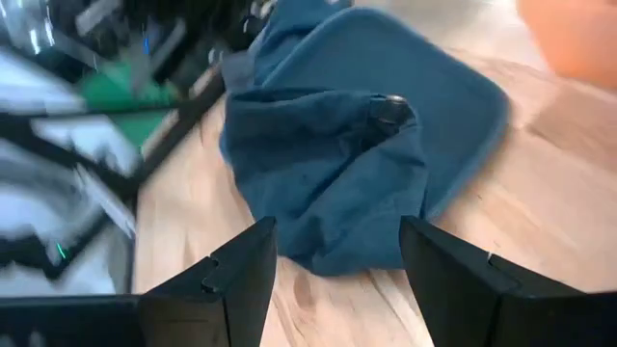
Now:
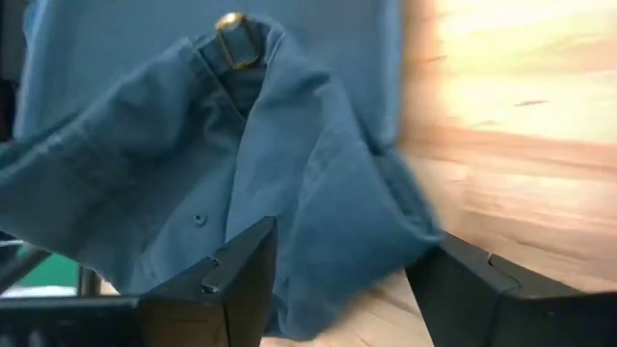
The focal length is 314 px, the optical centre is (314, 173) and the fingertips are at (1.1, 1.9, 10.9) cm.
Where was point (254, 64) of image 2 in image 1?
[391, 124]
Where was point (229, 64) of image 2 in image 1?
[378, 116]
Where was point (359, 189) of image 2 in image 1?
[400, 233]
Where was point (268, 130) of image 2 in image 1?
[375, 166]
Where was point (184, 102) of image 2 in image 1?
[343, 119]
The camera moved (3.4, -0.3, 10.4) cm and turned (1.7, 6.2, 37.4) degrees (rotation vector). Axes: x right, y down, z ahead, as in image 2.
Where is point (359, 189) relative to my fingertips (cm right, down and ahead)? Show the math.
Match in image 1: (400, 233)
Lens distortion: small
Corrected for the turn = (400, 233) rotated by (-1.7, -6.2, -37.4) degrees = (388, 188)
Parallax in x = 388 - 359 = 29 px
Pixels from centre = 388 - 314 = 74 px
Depth = (focal length * move right - pixels from centre * move ahead) / parallax = (314 * 3.4 - 74 * 10.4) / 29 = (1067.6 - 769.6) / 29 = 298 / 29 = 10.3 cm
Right of the camera = (x - centre x) * depth / focal length = (359 - 314) * 10.3 / 314 = 1.5 cm
Down from the camera = (y - centre y) * depth / focal length = (189 - 173) * 10.3 / 314 = 0.5 cm
From the fingertips = (right, down, depth) - fingertips = (1.5, 0.5, 10.3) - (1.1, 1.9, 10.9) = (0.4, -1.4, -0.6) cm
Between the fingers? maybe
